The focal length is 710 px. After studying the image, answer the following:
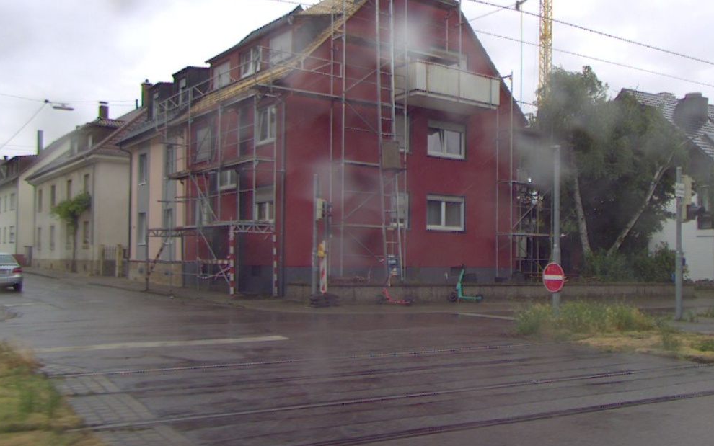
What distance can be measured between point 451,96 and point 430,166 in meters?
2.68

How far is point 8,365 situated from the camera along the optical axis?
864 cm

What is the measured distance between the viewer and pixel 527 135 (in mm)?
30130

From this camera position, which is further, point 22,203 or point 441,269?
point 22,203

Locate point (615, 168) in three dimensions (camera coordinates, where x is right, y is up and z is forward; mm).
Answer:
(10721, 2182, 29184)

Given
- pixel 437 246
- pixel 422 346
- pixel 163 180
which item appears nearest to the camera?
pixel 422 346

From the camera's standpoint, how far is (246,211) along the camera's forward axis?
1001 inches

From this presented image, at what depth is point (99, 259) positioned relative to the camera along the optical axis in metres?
41.2

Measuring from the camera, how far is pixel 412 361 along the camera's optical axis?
30.8 ft

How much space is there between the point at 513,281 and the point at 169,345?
1668cm

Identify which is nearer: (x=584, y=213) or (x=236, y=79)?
(x=236, y=79)

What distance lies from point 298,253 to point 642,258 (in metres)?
14.9

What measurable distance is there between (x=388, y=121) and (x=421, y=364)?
56.8 feet

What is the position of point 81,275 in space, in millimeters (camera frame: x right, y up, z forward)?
(-13559, -2491, 35446)

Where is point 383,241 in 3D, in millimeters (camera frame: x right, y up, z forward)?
(955, -650, 25410)

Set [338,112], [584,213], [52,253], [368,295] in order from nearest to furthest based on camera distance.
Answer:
1. [368,295]
2. [338,112]
3. [584,213]
4. [52,253]

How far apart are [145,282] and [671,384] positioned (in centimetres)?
2336

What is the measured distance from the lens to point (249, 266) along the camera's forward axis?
25.2 metres

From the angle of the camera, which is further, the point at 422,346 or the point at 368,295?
the point at 368,295

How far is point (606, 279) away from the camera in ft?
90.4

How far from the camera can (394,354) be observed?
32.6ft

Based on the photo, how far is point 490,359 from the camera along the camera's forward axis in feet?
31.4

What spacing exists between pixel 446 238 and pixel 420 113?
4646 mm
